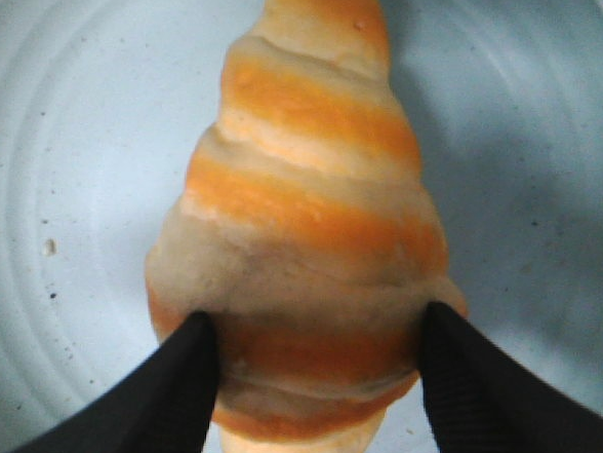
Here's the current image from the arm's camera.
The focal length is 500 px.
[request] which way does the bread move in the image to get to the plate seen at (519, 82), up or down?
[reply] Up
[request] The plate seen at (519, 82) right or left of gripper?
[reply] Right
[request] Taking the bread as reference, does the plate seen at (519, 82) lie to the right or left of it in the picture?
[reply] Right
